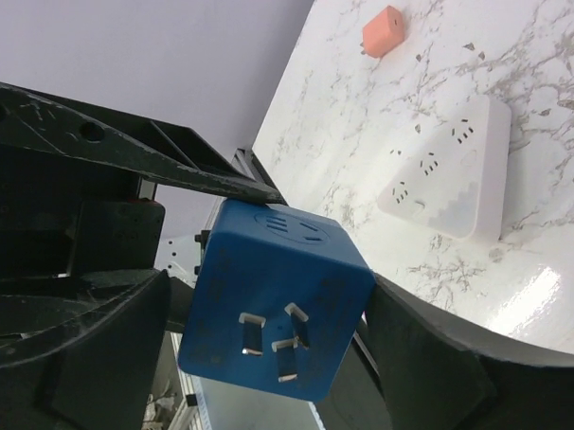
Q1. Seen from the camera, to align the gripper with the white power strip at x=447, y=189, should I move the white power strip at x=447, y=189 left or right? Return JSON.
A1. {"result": "left"}

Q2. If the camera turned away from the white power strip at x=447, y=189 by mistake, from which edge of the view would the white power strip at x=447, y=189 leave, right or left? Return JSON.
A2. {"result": "right"}

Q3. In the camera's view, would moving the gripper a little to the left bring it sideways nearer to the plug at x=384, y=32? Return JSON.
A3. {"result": "no"}

